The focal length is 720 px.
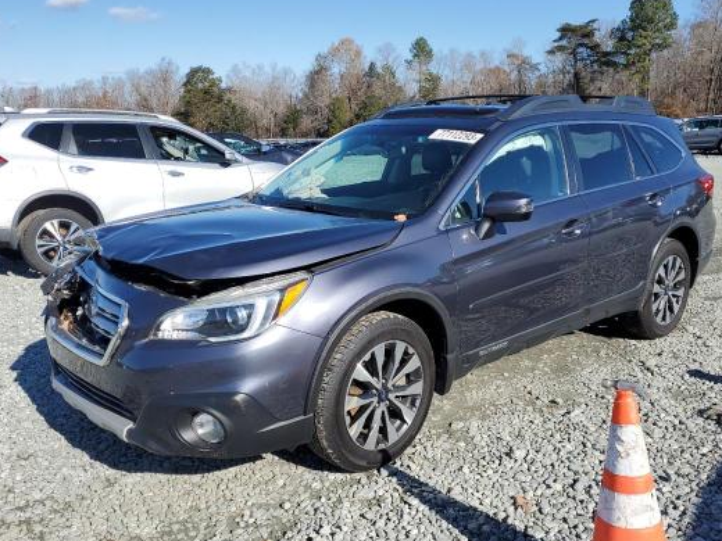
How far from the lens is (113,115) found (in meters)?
8.58

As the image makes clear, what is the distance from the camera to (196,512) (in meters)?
3.36

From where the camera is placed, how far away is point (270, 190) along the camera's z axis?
4.87m

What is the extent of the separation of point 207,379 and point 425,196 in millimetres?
1627

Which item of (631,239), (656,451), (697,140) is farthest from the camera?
(697,140)

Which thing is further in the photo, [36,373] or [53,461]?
[36,373]

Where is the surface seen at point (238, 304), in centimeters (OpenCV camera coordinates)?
(-54, 15, 317)

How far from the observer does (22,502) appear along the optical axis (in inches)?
137

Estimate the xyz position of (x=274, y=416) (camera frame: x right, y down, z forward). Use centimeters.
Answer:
(-39, 65, 319)

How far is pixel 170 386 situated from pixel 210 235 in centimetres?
87

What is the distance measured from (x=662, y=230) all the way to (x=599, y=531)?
3.31m

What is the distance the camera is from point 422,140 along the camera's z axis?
14.7 feet

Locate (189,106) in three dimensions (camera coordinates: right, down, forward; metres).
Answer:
(-11.90, -11.43, 50.99)

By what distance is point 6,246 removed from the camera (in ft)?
25.5

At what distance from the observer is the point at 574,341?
18.5ft

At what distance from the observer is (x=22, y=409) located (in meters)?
4.55

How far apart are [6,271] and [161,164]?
227cm

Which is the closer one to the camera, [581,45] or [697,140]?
[697,140]

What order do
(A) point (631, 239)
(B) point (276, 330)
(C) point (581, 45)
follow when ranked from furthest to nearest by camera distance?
(C) point (581, 45) > (A) point (631, 239) > (B) point (276, 330)

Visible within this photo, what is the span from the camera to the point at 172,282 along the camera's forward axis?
3.26 metres

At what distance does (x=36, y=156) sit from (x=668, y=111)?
5796cm

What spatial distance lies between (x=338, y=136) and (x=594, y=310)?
2191 mm

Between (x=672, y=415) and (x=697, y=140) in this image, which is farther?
(x=697, y=140)
